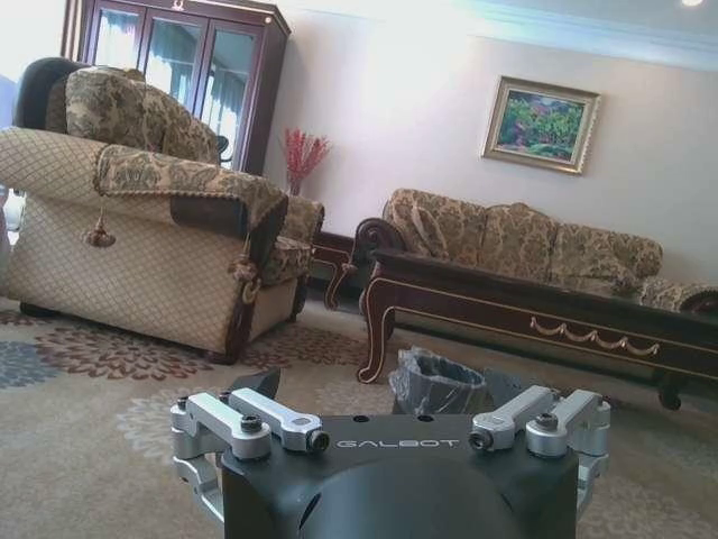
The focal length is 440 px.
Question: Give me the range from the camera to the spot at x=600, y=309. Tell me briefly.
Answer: About 1.56 m from the camera.

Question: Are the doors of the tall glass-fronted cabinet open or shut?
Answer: The cabinet doors look shut.

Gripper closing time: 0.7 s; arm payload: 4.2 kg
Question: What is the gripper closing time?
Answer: 0.7 s

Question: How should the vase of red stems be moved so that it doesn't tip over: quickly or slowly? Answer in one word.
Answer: Slowly

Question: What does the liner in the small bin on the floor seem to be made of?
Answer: It seems to be made of thin plastic.

